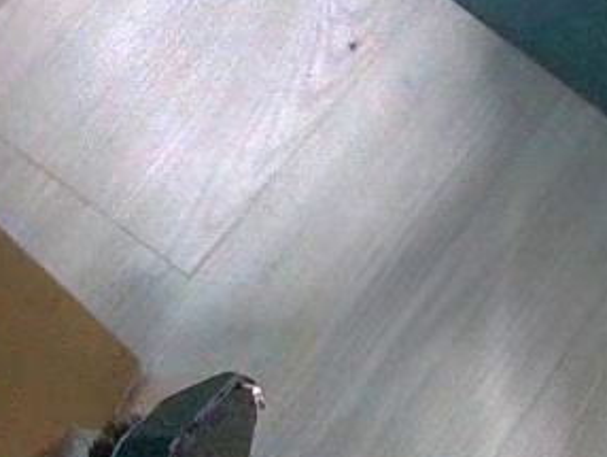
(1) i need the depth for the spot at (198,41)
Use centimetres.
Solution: 66.1
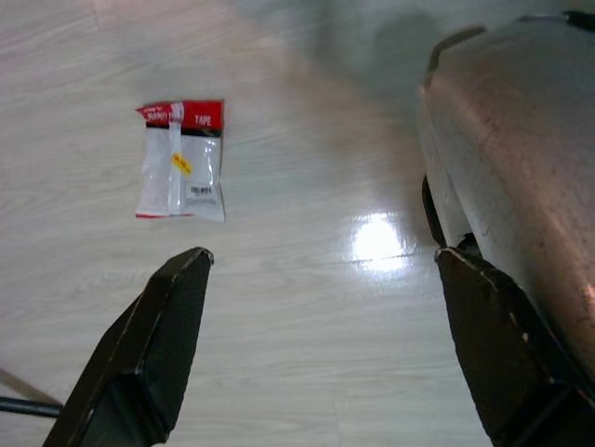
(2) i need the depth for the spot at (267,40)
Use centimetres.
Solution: 47.6
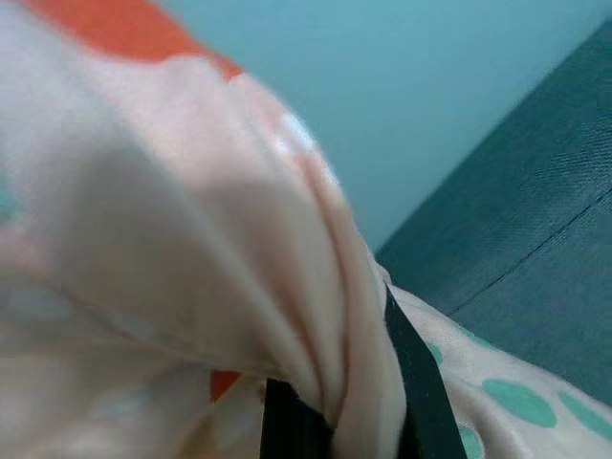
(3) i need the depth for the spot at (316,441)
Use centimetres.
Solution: 5.8
